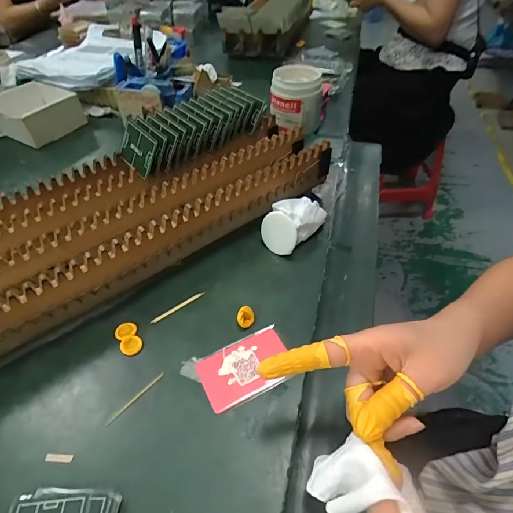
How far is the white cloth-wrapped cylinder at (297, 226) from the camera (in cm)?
44.5
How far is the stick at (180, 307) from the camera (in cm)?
38.8
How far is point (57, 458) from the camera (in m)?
0.286
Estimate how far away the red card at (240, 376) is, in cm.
33.9
